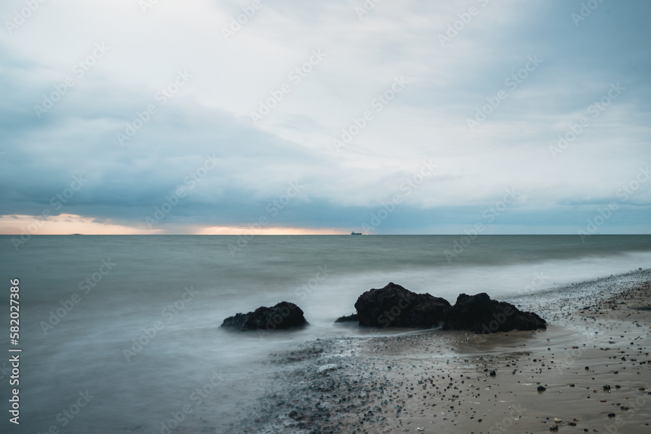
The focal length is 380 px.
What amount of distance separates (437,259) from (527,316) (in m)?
35.3

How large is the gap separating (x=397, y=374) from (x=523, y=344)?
12.6 feet

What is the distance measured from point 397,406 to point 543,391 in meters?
2.41

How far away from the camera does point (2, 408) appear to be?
7.73 meters

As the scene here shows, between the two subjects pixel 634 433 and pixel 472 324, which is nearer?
pixel 634 433

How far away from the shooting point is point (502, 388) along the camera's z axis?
6.50 meters

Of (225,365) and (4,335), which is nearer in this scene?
(225,365)

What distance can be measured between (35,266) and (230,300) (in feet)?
79.3

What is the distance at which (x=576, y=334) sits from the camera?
395 inches

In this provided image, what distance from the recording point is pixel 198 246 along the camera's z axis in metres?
77.2

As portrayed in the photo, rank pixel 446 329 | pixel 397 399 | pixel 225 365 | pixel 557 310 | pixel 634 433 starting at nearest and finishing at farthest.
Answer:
pixel 634 433
pixel 397 399
pixel 225 365
pixel 446 329
pixel 557 310

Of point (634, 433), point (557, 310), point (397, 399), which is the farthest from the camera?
point (557, 310)

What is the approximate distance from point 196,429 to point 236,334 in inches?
263

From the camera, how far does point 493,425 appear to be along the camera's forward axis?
5.24 meters

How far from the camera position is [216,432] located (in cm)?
628

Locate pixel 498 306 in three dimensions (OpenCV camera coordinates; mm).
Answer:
(5258, 2713, 11438)

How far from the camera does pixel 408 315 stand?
1304 centimetres

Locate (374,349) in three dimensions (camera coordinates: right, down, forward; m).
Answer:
(1.33, 3.56, 10.14)

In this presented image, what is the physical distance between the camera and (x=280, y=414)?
659 centimetres

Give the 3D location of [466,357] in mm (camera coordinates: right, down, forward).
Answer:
(3254, 3247, 8680)

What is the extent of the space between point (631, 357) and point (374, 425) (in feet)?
18.3

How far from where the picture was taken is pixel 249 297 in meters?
22.6

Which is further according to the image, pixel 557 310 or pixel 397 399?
pixel 557 310
